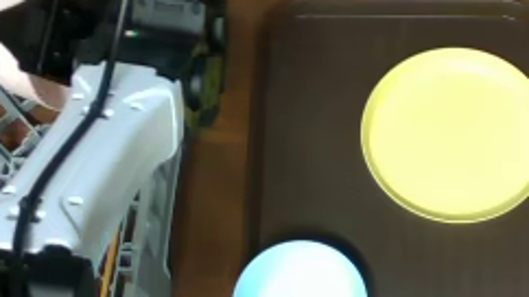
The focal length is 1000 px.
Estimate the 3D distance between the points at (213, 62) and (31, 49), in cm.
15.4
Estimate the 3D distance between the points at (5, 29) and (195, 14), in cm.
20.3
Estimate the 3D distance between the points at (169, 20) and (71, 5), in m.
0.097
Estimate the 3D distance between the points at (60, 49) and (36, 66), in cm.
2.3
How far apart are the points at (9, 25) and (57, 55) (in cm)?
9.2
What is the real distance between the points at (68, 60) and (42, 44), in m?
0.027
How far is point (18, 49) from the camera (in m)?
0.772
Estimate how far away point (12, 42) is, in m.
0.780
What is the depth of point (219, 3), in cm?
70.7
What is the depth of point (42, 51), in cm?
71.7
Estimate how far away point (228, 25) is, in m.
0.726
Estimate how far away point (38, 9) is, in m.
0.767
